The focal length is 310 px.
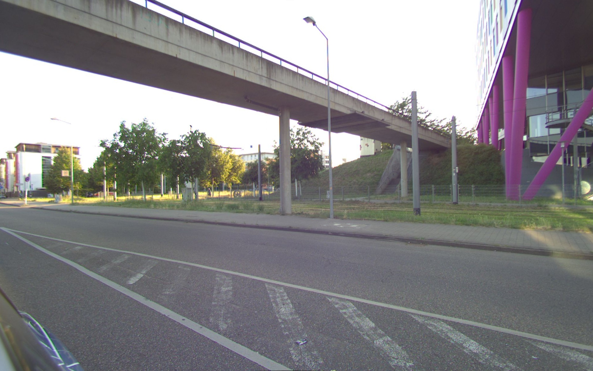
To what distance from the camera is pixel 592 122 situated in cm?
2764

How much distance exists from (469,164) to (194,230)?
31.7m

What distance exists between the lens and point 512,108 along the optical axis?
25500mm

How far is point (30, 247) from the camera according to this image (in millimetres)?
8057

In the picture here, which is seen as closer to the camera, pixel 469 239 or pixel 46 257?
pixel 46 257

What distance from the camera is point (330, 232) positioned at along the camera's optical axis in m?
10.6

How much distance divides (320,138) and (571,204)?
22120 mm

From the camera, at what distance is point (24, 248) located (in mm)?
7981

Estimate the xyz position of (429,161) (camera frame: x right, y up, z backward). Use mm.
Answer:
(16789, 2757, -37671)

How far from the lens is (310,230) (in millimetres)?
11159

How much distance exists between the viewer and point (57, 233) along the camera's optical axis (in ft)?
35.9

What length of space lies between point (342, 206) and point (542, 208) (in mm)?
12845

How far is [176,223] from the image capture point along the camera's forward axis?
14.5 meters

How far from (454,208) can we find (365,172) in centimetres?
2159

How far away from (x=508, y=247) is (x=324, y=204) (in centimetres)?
2066

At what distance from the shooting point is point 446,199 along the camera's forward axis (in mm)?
24992

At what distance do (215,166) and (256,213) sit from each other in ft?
129

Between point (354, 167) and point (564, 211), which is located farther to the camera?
point (354, 167)

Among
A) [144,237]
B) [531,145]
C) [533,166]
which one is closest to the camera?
[144,237]

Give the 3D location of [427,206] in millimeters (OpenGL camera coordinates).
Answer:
(9854, -1531, -22446)

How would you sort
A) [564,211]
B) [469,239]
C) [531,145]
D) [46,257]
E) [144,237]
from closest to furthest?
1. [46,257]
2. [469,239]
3. [144,237]
4. [564,211]
5. [531,145]

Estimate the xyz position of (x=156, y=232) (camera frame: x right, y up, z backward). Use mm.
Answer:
(-4998, -1712, -11397)

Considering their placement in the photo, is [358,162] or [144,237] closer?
[144,237]
